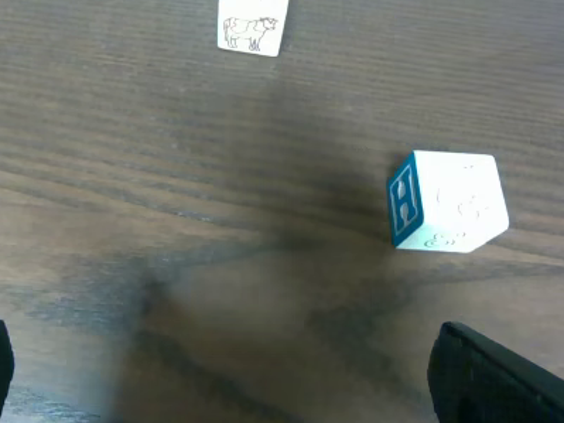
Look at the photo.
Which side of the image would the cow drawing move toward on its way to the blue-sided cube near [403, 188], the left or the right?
Right
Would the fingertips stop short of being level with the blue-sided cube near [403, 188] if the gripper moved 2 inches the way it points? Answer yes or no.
Yes
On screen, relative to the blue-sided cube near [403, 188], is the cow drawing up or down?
Up
